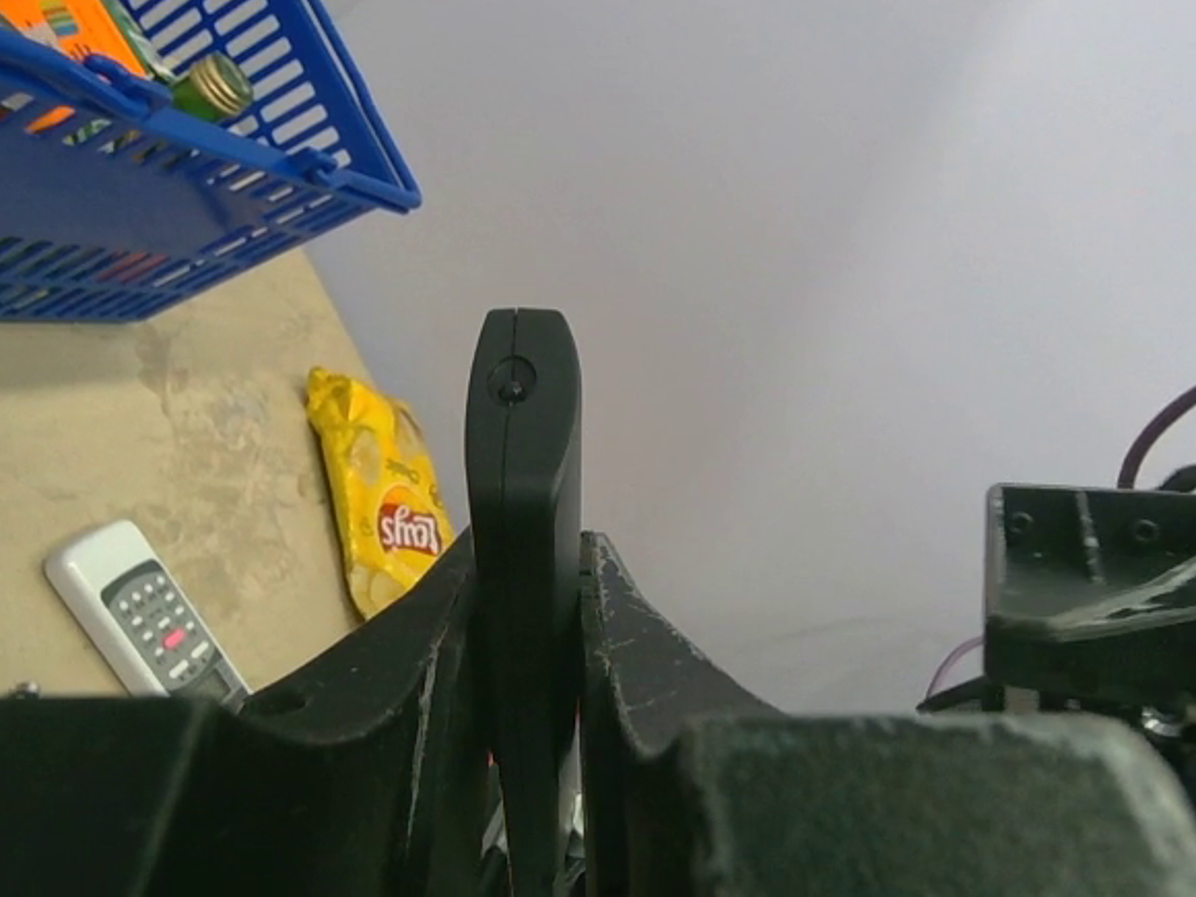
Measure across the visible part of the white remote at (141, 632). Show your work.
True size ≈ 4.8 cm
Edges: (105, 658), (187, 601)
Size in pixels = √((187 − 105)² + (658 − 601)²) = 100 px
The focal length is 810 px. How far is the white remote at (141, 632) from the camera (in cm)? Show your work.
Depth = focal length × true size ÷ size in pixels = 810 × 4.8 ÷ 100 = 38.9 cm
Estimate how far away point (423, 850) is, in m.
0.068
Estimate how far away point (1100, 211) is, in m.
0.708
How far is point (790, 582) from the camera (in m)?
0.791
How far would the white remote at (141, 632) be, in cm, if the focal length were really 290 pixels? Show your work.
Depth = focal length × true size ÷ size in pixels = 290 × 4.8 ÷ 100 = 13.9 cm
